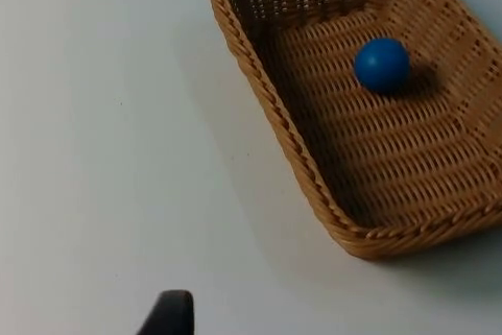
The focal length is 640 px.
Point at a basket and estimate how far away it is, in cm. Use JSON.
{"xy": [281, 105], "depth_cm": 45.6}
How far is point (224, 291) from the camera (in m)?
0.434
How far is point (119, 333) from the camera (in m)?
0.415
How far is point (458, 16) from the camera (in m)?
0.523
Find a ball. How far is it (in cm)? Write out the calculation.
Position in the image: (381, 64)
Edge pixels: (353, 66), (409, 66)
Apparent size = 409 - 353 = 56 px
True size ≈ 4.4 cm
Depth = focal length * true size / apparent size = 640 * 4.4 / 56 = 50.3 cm
